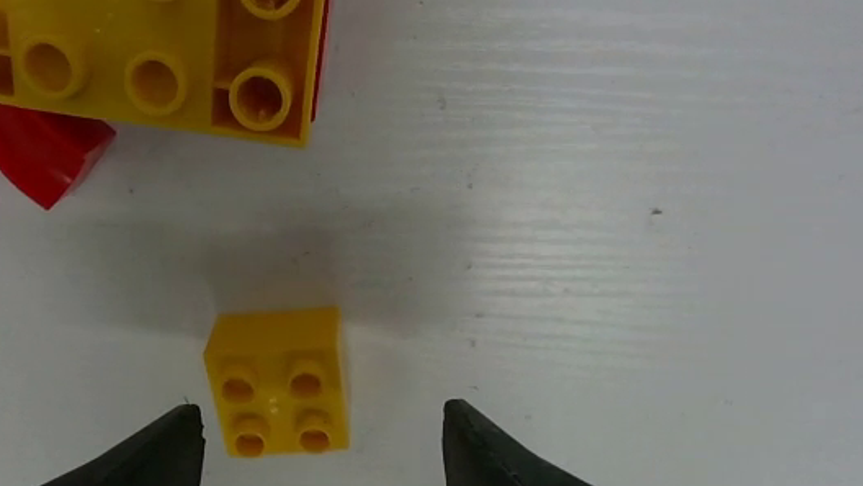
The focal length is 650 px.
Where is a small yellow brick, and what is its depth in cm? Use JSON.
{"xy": [278, 380], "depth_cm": 15.3}
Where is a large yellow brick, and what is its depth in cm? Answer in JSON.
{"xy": [113, 25], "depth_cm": 9.5}
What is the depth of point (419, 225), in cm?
15.1
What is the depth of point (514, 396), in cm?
17.6
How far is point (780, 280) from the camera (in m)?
0.16
